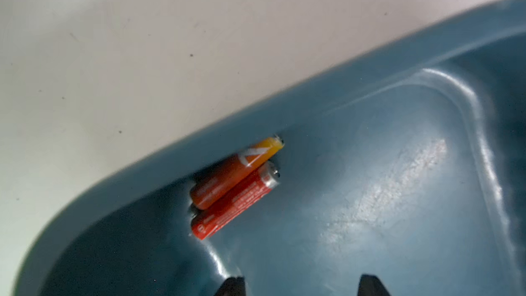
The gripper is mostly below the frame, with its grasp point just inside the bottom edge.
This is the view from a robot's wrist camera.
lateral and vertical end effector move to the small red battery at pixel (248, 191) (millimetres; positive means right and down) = -23, -17
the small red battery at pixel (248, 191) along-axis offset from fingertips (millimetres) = 28
